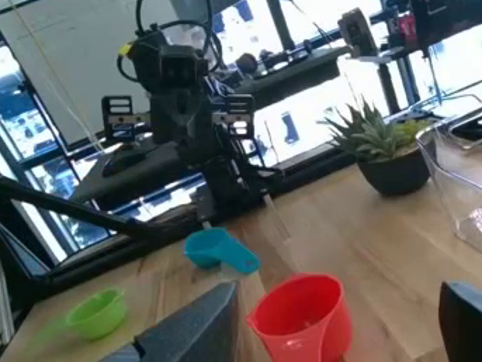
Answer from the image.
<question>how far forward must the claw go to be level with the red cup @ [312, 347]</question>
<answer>0.172 meters</answer>
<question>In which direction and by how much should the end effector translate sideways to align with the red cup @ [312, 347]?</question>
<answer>0.003 meters left</answer>
